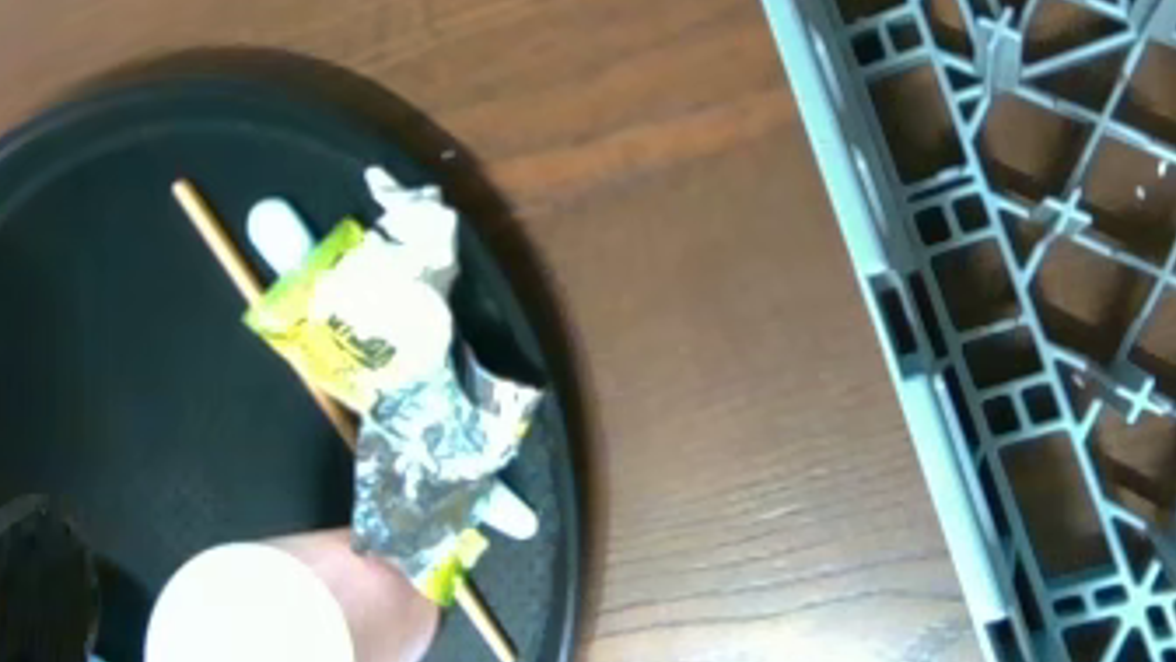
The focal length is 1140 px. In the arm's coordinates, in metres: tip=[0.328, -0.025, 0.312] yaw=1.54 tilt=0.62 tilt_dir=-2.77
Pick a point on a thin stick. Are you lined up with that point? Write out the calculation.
Thin stick: at (183, 190)
Spot straight below the gripper: (894, 405)
Gap right in the image ≈ -0.301 m
Gap up in the image ≈ 0.075 m
Image right, in the arm's axes = (cos(yaw), sin(yaw)) = (cos(1.54), sin(1.54)) = (0.031, 1.000)
Image up, in the arm's axes = (-sin(yaw), cos(yaw)) = (-1.000, 0.031)
Move = gap right × image right + gap up × image up = -0.301 × (0.031, 1.000) + 0.075 × (-1.000, 0.031) = (-0.084, -0.299) m
New position = tip + move = (0.328, -0.025) + (-0.084, -0.299) = (0.244, -0.324) m
Length of the move = √((-0.084)² + (-0.299)²) = 0.311 m
Lined up (within 0.02 m)? 0.311 ≥ 0.02, so no
